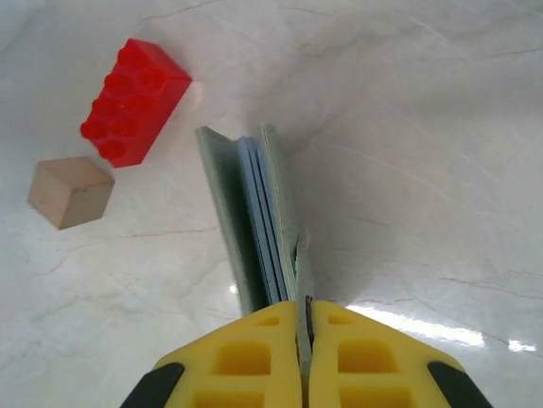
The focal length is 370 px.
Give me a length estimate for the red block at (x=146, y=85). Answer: 66mm
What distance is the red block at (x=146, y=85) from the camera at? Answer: 183mm
